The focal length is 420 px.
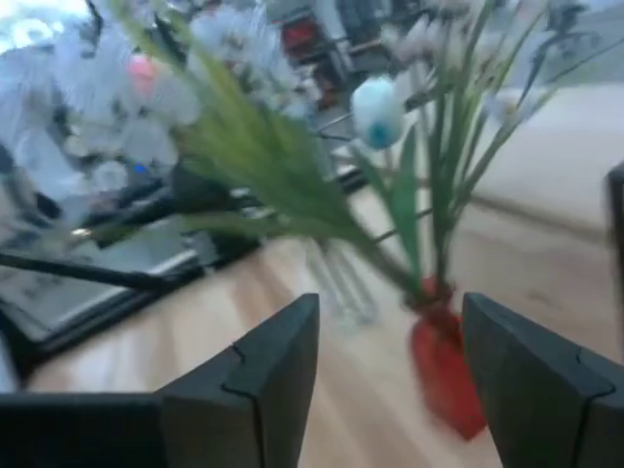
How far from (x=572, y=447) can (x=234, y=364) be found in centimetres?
5.3

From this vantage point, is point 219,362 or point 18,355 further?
point 18,355

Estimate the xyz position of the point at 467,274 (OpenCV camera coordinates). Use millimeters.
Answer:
(171, 45, 449)

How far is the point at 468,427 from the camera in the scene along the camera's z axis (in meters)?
0.284

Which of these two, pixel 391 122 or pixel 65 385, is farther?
pixel 65 385

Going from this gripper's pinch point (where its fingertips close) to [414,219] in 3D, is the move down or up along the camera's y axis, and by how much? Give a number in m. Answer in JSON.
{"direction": "up", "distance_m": 0.029}

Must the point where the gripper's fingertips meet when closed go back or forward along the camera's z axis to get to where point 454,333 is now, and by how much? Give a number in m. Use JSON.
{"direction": "forward", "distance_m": 0.167}

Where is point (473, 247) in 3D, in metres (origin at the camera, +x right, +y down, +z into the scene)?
(0.193, 0.016, 0.488)

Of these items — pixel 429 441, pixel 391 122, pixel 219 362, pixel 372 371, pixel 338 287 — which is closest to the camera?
pixel 219 362

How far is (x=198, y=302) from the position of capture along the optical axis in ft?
2.225

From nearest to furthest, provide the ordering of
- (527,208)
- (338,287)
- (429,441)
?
(527,208) → (429,441) → (338,287)

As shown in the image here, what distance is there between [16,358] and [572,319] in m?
0.773

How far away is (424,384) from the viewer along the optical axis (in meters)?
0.302

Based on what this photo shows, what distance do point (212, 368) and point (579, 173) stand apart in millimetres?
264

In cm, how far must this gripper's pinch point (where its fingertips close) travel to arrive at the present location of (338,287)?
42.7

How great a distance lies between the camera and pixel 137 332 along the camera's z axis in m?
0.676

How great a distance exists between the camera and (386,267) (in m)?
0.271

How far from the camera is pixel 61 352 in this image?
72.4cm

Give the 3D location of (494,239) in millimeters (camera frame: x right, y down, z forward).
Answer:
(217, 7, 483)

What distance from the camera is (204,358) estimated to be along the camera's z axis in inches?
20.90

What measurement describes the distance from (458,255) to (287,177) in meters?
0.304

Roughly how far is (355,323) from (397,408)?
0.134 metres

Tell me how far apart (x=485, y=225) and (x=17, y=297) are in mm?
726

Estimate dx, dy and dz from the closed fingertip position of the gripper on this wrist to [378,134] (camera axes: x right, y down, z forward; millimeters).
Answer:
(23, -84, 165)

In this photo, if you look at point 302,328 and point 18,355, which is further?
point 18,355

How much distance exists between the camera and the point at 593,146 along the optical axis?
0.273 m

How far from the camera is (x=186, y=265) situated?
79.0 centimetres
